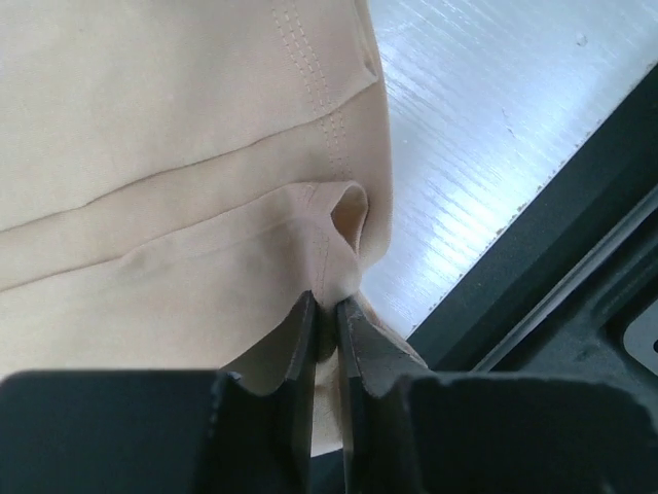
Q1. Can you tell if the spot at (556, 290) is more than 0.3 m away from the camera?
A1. Nope

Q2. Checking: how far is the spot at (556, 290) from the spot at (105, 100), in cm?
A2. 17.3 cm

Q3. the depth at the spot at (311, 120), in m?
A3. 0.132 m

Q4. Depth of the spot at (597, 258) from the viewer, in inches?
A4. 5.6 in

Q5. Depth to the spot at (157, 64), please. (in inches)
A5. 5.1 in

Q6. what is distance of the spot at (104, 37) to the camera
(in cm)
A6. 13.0 cm

